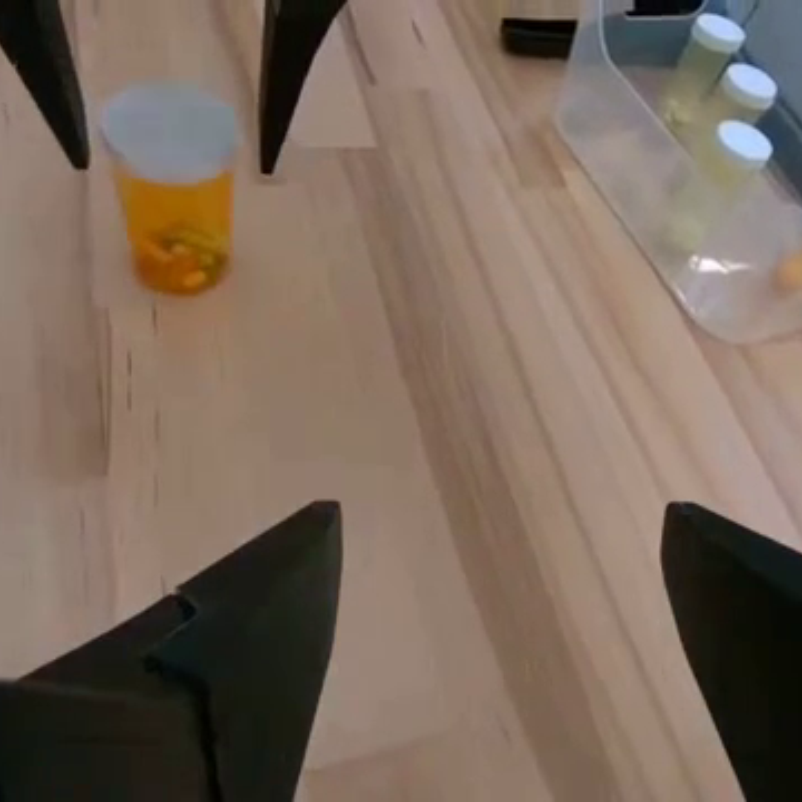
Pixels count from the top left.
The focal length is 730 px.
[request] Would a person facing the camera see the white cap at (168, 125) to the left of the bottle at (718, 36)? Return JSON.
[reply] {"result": "no"}
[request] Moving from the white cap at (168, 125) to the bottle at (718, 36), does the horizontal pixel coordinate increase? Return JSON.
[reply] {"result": "yes"}
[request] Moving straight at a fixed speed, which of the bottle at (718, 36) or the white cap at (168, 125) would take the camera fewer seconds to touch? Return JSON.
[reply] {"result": "the white cap"}
